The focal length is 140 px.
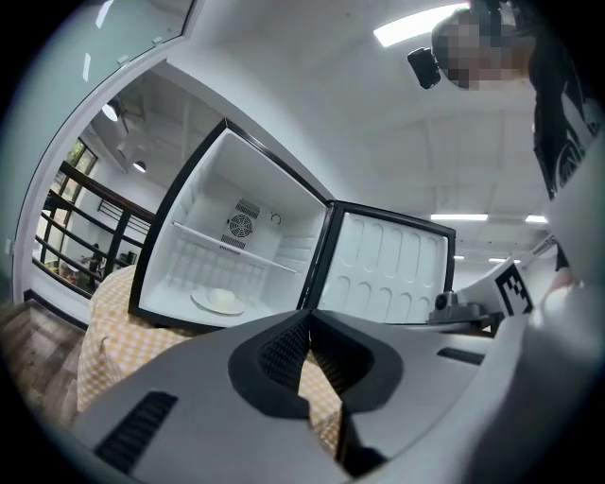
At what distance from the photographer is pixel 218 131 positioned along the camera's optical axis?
245 millimetres

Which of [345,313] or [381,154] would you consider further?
[381,154]

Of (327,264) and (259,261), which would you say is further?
(259,261)

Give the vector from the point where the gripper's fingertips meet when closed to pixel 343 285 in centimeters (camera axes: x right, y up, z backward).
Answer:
(10.3, -7.2, -27.3)

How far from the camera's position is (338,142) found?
207.4 cm

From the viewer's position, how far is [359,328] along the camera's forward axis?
0.076m

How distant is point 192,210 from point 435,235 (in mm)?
764

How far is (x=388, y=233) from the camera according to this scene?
0.394 meters

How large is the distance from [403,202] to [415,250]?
387.1 cm

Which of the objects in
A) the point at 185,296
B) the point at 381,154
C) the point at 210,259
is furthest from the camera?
the point at 381,154

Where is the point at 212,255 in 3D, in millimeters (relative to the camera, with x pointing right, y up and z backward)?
(-312, -49, -434)

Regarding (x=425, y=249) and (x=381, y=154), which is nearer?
(x=425, y=249)

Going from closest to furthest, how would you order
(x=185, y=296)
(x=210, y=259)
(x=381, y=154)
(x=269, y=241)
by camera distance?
(x=185, y=296), (x=210, y=259), (x=269, y=241), (x=381, y=154)

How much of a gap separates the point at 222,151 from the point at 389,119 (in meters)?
2.759

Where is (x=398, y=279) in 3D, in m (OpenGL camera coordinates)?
(0.264, -0.107, -0.352)

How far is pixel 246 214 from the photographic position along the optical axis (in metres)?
0.508

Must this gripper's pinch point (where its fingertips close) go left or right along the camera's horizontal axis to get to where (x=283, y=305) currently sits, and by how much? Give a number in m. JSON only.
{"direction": "left", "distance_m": 0.076}

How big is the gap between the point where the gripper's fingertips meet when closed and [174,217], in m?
0.308

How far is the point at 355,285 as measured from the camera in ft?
1.231

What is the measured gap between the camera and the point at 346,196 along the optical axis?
7.475 feet

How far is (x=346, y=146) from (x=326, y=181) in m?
1.009

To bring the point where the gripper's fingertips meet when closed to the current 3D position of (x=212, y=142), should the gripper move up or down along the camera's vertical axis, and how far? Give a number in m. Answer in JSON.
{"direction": "up", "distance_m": 0.268}

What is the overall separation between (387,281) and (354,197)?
2.417 meters

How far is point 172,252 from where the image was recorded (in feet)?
1.123

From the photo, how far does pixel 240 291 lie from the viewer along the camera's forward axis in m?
0.497

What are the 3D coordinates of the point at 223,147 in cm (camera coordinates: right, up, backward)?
(-20.5, 23.8, -29.7)

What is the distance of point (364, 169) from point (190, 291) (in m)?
3.182
